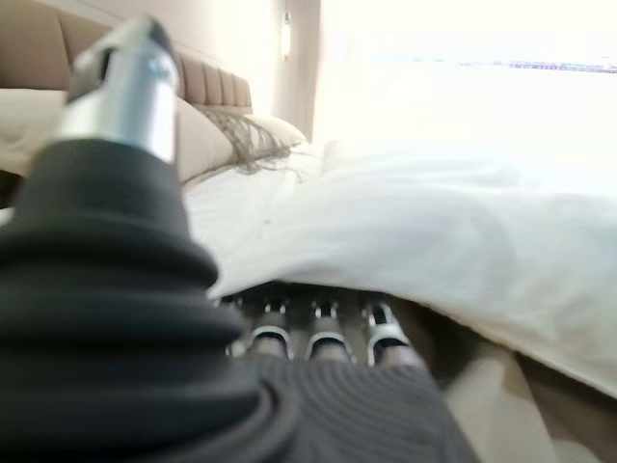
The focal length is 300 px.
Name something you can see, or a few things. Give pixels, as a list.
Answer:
- padded headboard [208, 87]
- fringe [242, 145]
- bed [251, 207]

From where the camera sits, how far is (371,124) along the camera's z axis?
3.372 metres
